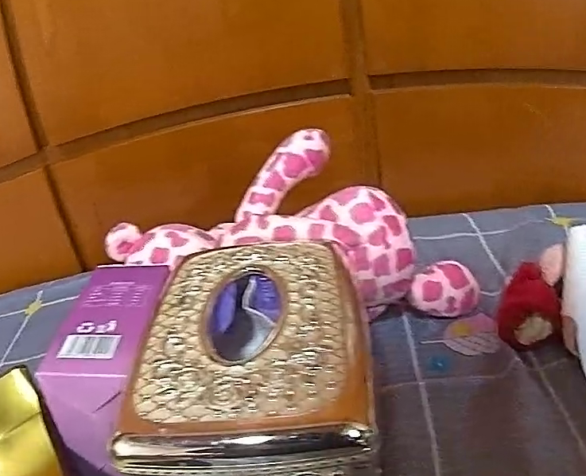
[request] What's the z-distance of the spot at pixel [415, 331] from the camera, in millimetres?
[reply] 385 mm
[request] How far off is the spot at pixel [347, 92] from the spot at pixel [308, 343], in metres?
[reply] 0.388 m
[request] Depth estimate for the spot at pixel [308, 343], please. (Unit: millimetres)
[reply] 223 mm
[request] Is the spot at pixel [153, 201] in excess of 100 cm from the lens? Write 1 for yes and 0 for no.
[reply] 0
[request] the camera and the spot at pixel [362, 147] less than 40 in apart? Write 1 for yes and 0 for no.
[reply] 1
